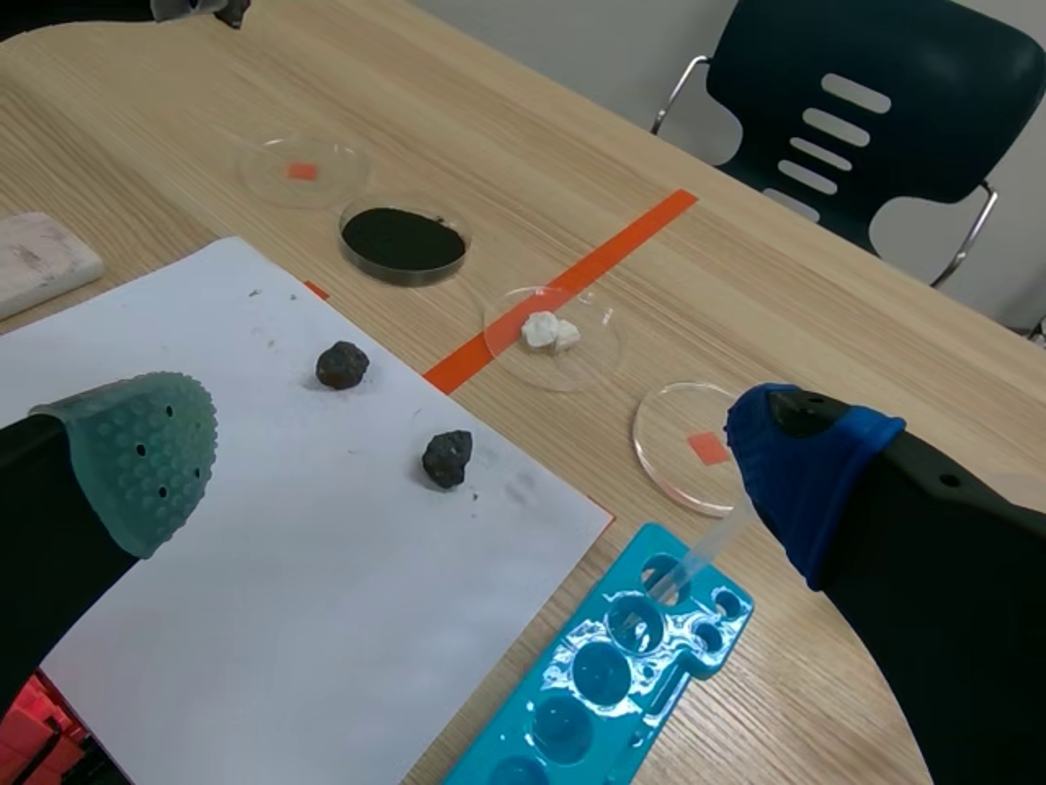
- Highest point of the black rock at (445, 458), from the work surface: 1.9 centimeters
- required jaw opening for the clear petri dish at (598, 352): 9.1 centimeters
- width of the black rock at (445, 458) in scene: 2.1 centimeters
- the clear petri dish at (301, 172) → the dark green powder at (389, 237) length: 9.8 centimeters
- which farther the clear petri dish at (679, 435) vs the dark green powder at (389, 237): the dark green powder
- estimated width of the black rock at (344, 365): 2.6 centimeters
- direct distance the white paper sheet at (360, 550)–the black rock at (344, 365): 10.1 centimeters
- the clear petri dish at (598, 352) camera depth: 40.8 centimeters
